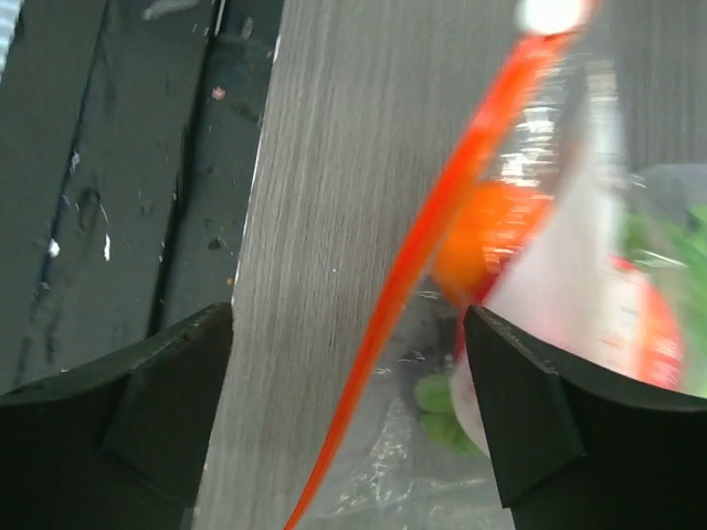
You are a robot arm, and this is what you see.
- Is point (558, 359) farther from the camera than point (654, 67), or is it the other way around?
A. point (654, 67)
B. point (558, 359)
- A. point (654, 67)
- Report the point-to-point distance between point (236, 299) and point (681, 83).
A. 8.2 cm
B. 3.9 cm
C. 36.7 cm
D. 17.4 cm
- C. 36.7 cm
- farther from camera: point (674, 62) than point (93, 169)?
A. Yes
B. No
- A. Yes
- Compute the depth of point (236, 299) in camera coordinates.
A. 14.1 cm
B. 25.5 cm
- B. 25.5 cm
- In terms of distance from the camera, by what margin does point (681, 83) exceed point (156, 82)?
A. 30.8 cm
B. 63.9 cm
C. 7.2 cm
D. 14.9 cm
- C. 7.2 cm
